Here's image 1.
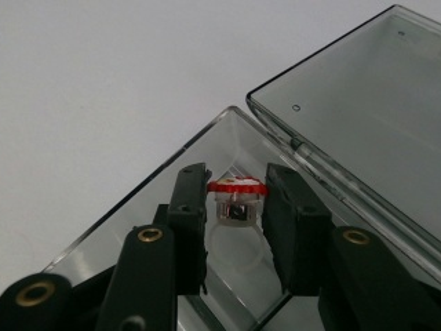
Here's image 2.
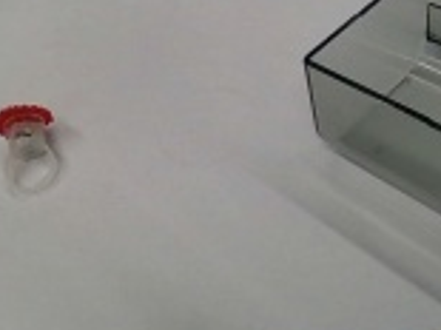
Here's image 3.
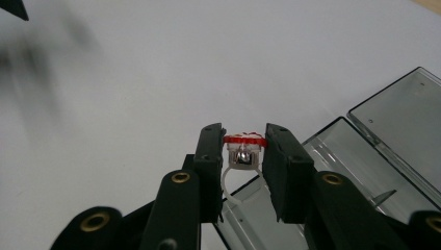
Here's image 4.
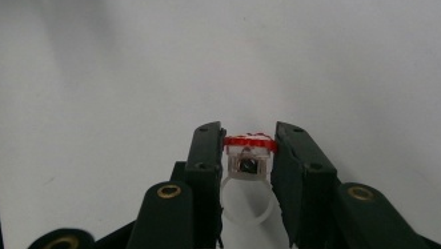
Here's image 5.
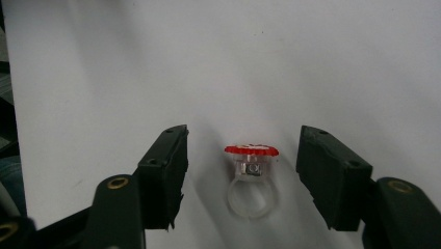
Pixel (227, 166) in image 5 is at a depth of 116 mm.
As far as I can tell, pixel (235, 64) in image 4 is 158 mm from the camera.
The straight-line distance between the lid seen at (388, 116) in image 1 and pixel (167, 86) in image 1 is 118 mm.
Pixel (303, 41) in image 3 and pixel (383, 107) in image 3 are 108 mm apart.
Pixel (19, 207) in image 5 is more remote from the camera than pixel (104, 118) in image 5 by 103 mm.
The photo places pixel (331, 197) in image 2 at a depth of 202 mm.
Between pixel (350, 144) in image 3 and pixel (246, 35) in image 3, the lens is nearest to pixel (350, 144) in image 3.
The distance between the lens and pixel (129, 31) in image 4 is 182 mm.
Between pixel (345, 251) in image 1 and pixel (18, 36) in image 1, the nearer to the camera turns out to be pixel (345, 251) in image 1.
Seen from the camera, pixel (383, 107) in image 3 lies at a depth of 207 mm.
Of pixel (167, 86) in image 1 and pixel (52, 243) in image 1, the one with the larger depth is pixel (167, 86) in image 1.
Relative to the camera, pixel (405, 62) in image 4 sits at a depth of 139 mm.
